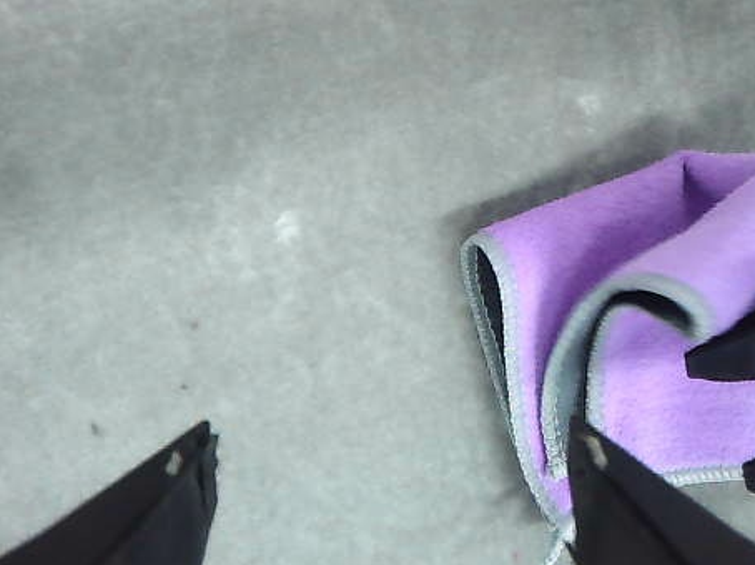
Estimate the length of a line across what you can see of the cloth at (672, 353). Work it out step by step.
True size ≈ 12.9 cm
Opposite edges: (618, 178), (712, 481)
Size in pixels = √((712 - 618)² + (481 - 178)²) = 317 px
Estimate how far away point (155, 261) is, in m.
0.241
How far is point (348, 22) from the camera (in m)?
0.260
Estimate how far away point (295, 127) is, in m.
0.255
